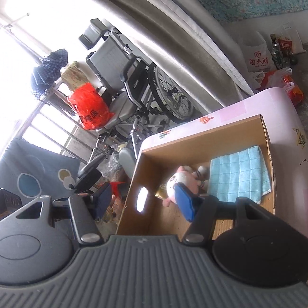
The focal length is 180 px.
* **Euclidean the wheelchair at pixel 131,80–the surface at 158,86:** 192 mm.
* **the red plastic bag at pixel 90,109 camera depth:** 1132 mm.
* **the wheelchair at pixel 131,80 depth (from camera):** 1046 mm.
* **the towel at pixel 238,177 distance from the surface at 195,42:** 625 mm.
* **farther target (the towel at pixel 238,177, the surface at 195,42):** The surface at 195,42.
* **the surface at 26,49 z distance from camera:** 1423 mm.
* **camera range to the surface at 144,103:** 1105 mm.
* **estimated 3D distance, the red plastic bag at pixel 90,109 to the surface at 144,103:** 371 mm.
